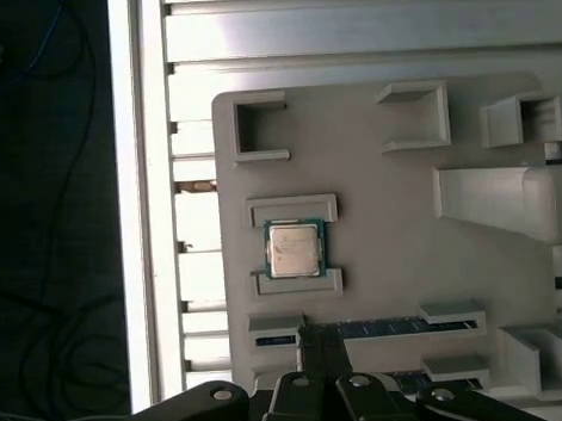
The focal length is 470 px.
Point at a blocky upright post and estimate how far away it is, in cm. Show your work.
Location: (525, 202)
Edges: (524, 167), (527, 236)
Size in the image = √((527 − 524)² + (236 − 167)²) = 69 px
Real size ≈ 2.8 cm
Depth = focal length × real size / size in the image = 470 × 2.8 / 69 = 19.1 cm
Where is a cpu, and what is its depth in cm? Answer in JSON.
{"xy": [291, 249], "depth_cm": 29.5}
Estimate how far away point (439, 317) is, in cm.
28.8
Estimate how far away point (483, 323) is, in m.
0.286
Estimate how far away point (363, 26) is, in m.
0.317
